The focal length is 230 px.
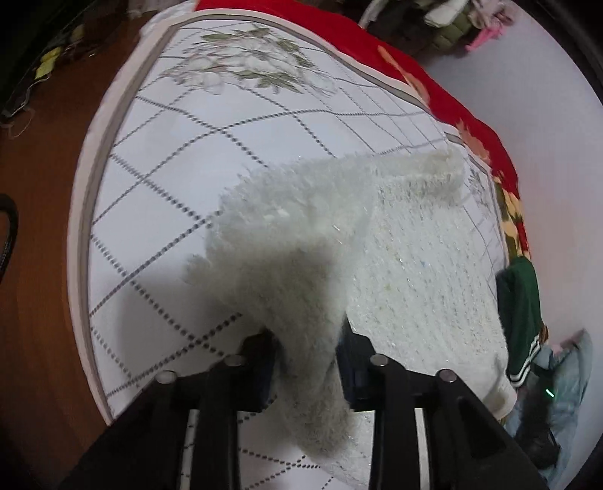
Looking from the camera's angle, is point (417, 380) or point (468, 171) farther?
point (468, 171)

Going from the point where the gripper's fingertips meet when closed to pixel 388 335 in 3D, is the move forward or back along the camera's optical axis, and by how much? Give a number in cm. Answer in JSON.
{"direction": "forward", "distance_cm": 3.1}

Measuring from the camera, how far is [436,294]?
0.204m

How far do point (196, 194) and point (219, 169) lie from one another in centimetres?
2.4

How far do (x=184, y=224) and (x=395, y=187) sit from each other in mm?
176

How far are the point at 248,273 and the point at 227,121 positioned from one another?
0.118 metres

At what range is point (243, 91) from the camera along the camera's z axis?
0.157m

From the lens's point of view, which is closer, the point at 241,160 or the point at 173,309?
the point at 173,309

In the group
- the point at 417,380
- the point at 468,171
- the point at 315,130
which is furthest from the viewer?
the point at 468,171

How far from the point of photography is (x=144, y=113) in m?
0.117

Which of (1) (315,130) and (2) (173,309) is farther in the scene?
(1) (315,130)

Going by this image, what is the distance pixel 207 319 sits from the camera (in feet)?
0.386

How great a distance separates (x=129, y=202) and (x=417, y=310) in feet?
0.779

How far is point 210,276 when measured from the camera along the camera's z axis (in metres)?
0.115

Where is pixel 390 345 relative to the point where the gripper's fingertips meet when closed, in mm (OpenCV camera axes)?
(67, 34, 30)

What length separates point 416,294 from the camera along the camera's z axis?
0.621ft

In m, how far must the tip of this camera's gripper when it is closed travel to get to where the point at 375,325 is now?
0.061

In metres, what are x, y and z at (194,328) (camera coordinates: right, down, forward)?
(-0.061, 0.040, 0.113)

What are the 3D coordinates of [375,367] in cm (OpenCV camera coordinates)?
(2.5, 4.0, 7.4)

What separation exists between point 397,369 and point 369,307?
0.087 m

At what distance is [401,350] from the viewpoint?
16.6cm

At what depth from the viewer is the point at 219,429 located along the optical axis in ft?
0.157

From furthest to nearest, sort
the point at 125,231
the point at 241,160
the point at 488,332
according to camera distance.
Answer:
the point at 488,332 > the point at 241,160 > the point at 125,231

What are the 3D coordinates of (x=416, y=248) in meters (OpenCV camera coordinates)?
(0.103, -0.008, 0.197)

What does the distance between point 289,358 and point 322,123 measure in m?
0.195

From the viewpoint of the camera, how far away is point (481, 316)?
0.808ft

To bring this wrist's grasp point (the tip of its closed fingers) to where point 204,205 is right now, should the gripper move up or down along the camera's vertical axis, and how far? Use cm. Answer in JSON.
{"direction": "up", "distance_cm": 6.6}
